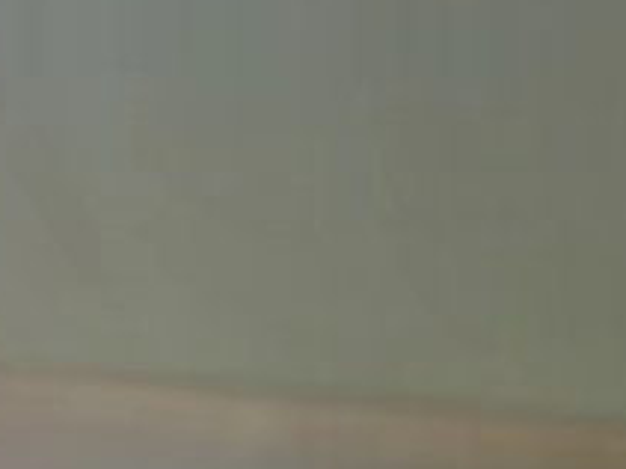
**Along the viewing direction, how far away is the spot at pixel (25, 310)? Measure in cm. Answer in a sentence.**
The z-distance from the camera to the spot at pixel (25, 310) is 81.7 cm.

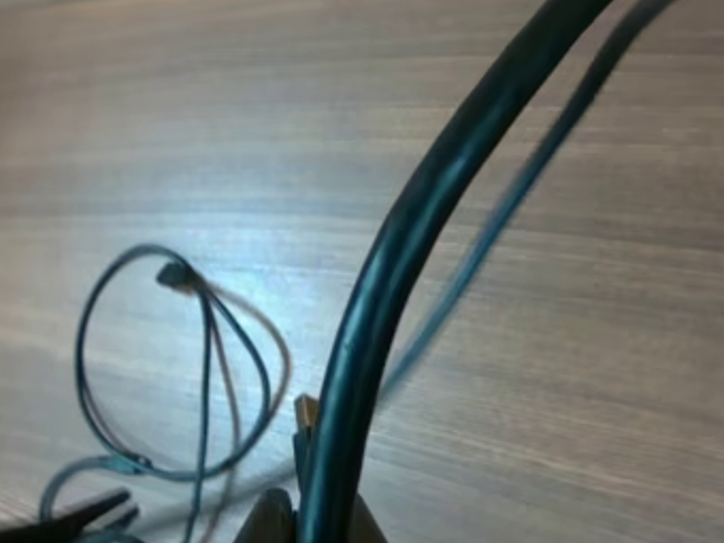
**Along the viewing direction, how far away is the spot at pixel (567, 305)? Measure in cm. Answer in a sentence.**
The z-distance from the camera to the spot at pixel (567, 305) is 44.4 cm.

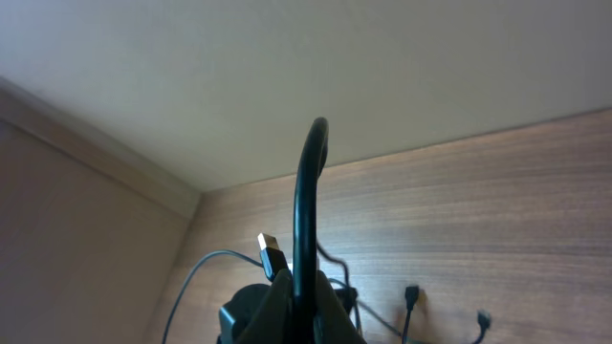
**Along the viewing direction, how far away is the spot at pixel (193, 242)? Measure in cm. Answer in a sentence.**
The z-distance from the camera to the spot at pixel (193, 242) is 101.5 cm.

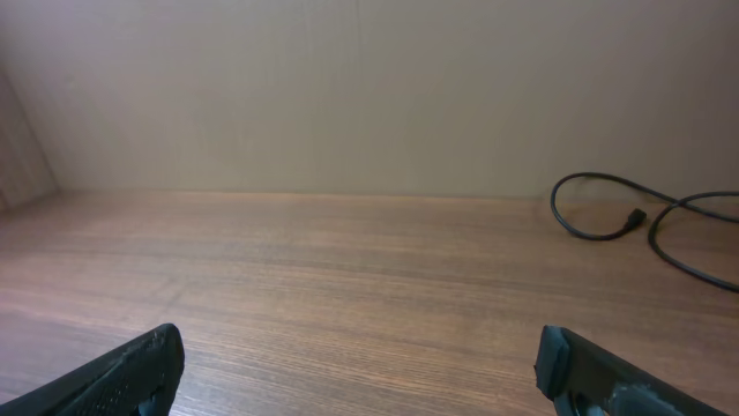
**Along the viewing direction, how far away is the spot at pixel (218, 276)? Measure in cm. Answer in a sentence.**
The z-distance from the camera to the spot at pixel (218, 276) is 47.9 cm.

